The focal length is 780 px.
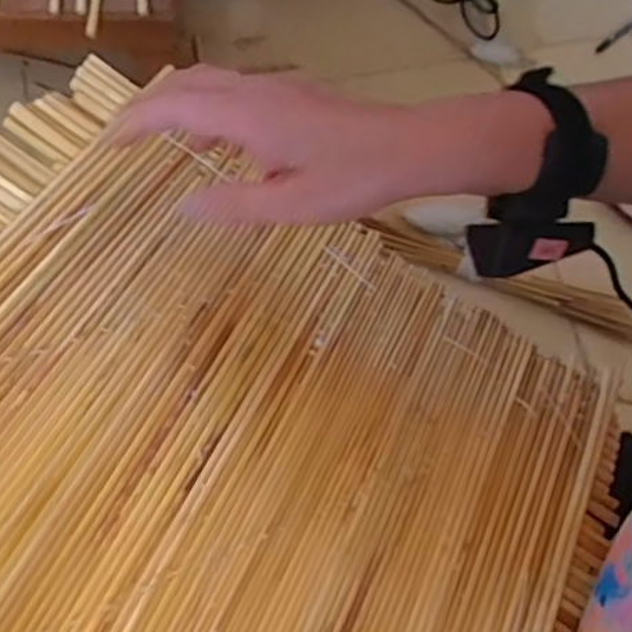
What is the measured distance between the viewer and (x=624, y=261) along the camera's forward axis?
2.956 feet

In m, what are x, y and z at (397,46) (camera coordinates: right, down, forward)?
(0.105, -0.350, 0.992)

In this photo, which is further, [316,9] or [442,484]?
[316,9]

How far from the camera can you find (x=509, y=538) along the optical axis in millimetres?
440

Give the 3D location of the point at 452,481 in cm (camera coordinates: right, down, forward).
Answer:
(7.6, 9.2, 43.8)

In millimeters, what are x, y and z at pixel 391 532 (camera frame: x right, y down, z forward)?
(39, 112, 409)

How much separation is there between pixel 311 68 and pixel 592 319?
0.477 m

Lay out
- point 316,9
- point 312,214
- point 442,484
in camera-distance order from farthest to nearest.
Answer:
1. point 316,9
2. point 442,484
3. point 312,214

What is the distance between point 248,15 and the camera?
96.8cm

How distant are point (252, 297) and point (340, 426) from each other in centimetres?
8.5

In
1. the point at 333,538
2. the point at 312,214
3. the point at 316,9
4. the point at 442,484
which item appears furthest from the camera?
the point at 316,9

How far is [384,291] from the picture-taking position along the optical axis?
0.476 metres

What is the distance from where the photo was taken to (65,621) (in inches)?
12.87

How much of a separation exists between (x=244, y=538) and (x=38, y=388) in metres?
0.118

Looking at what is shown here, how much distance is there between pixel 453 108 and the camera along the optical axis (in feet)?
1.247

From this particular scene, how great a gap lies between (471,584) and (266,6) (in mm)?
783

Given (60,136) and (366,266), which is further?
(366,266)

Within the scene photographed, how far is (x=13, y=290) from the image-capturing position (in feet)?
1.215

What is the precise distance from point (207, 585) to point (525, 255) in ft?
0.759

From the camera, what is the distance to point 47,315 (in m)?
0.373

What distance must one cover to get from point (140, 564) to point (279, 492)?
0.249ft

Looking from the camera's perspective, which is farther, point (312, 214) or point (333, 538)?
point (333, 538)

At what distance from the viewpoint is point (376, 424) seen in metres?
0.431
